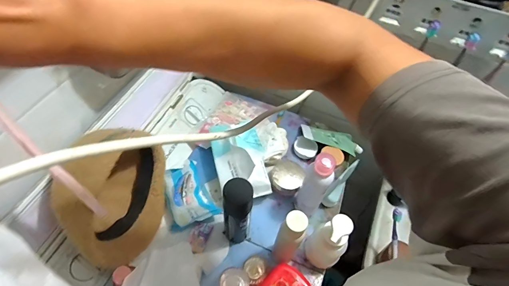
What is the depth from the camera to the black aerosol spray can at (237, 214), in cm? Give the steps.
Edges: (237, 177), (237, 243)
Real span across the line of sight: about 12.2 cm
Span in the image = 243 - 177 = 66 px
Focal length: about 310 px
Distance from the camera = focal length * real span / span in the image = 310 * 12.2 / 66 = 57.3 cm
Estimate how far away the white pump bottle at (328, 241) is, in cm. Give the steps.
Edges: (350, 218), (310, 263)
Real span across the line of sight: about 11.1 cm
Span in the image = sqrt((350 - 310)^2 + (263 - 218)^2) = 60 px
Distance from the camera = focal length * real span / span in the image = 310 * 11.1 / 60 = 57.4 cm
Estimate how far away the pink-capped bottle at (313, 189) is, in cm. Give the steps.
Edges: (331, 155), (300, 210)
Real span across the line of sight: about 12.5 cm
Span in the image = sqrt((331 - 300)^2 + (210 - 155)^2) = 63 px
Distance from the camera = focal length * real span / span in the image = 310 * 12.5 / 63 = 61.5 cm
